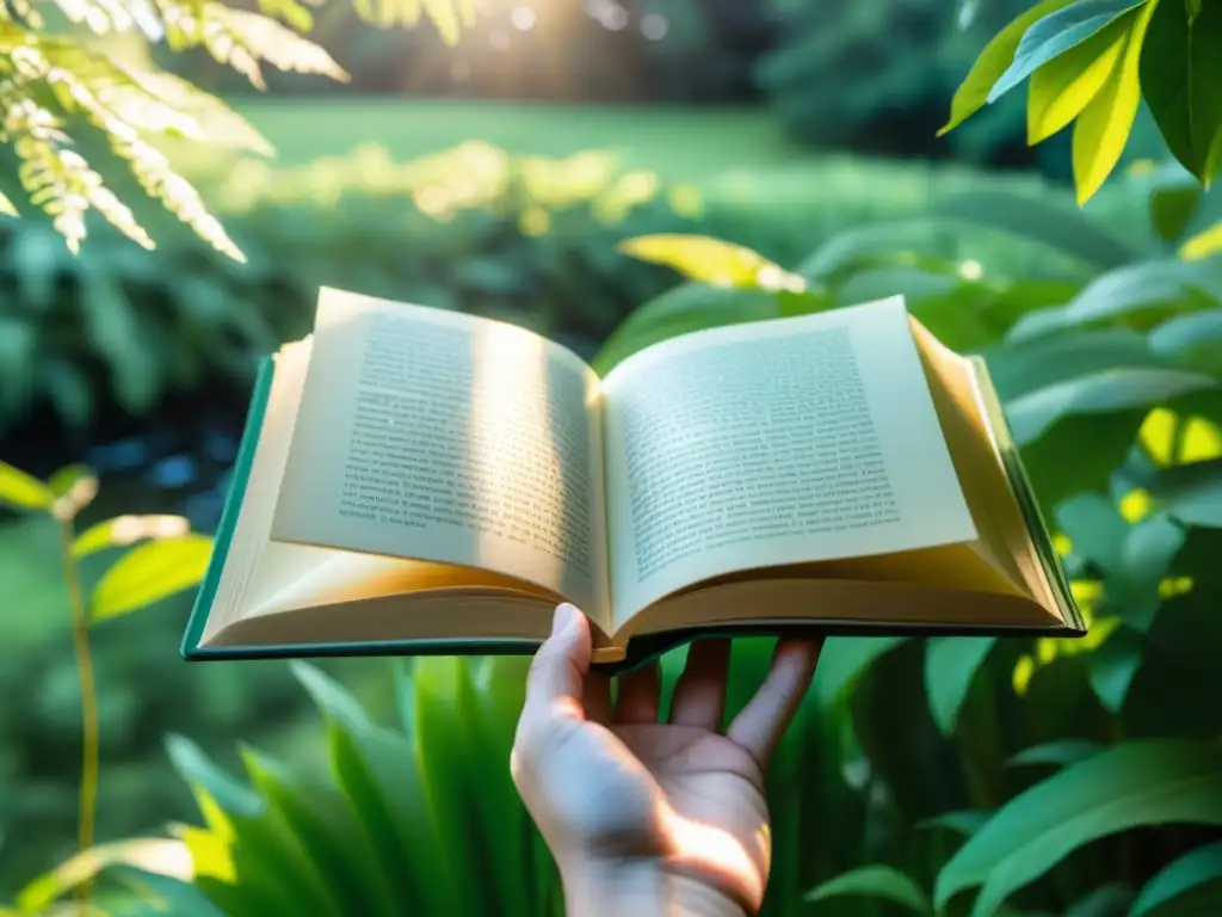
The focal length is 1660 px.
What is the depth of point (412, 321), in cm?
60.9
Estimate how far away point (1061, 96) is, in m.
0.519
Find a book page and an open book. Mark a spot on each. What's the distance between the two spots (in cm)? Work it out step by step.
Book page: pixel (771, 453), depth ~ 57.2 cm
Open book: pixel (617, 491), depth ~ 59.3 cm
Offset in the image plane ~ 5.5 cm
Depth offset = 59.3 - 57.2 = 2.1 cm
Total distance = sqrt(offset in the image plane**2 + depth offset**2) = sqrt(5.5**2 + 2.1**2) = 5.9 cm
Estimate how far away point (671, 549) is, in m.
0.553
